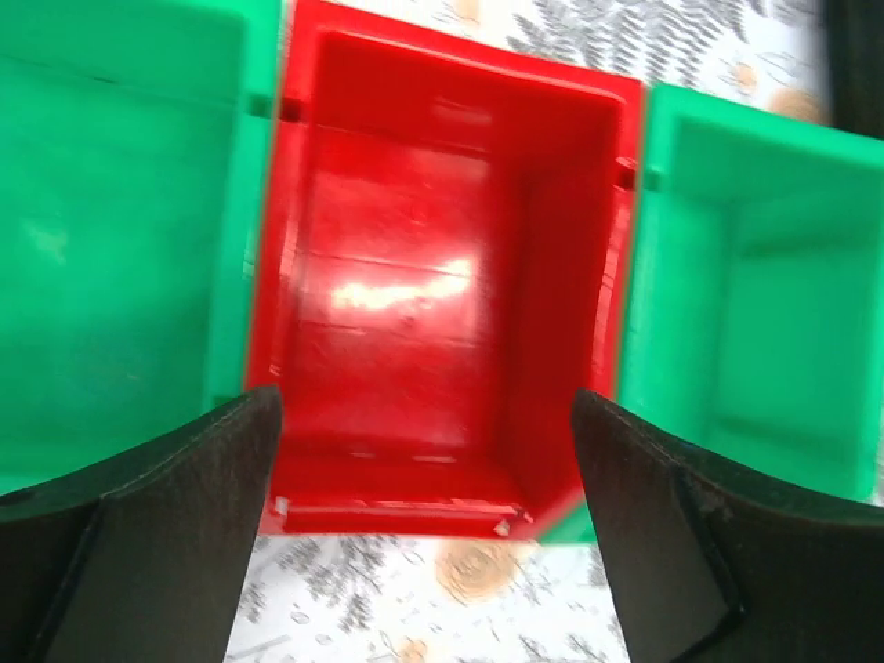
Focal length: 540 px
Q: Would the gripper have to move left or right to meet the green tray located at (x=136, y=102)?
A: Left, as far as I can tell.
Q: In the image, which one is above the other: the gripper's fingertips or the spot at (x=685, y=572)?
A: In the image, the gripper's fingertips are above the spot at (x=685, y=572).
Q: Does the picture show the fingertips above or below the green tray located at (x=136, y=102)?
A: In the picture, the fingertips are below the green tray located at (x=136, y=102).
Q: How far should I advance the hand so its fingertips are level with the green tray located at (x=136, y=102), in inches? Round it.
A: Approximately 5 inches.
